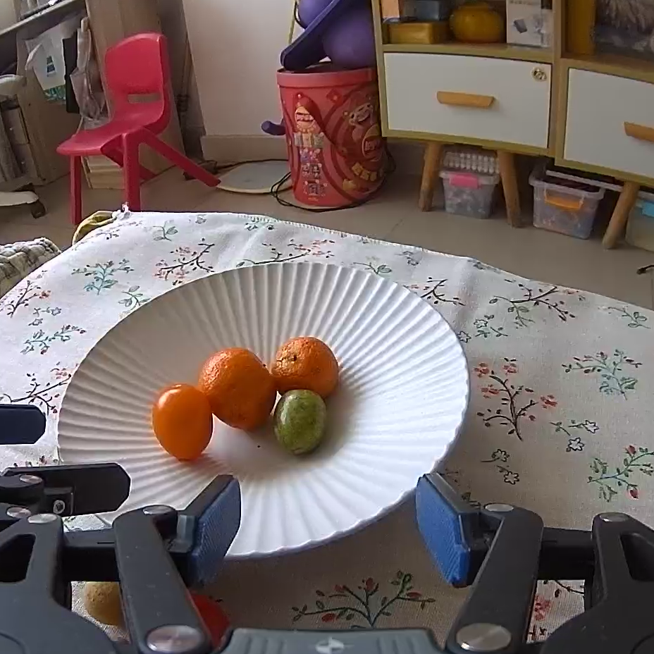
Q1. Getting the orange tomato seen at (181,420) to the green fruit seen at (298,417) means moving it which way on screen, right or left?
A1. right

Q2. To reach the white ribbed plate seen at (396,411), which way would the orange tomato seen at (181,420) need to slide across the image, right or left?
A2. right

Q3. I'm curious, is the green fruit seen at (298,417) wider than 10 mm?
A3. yes

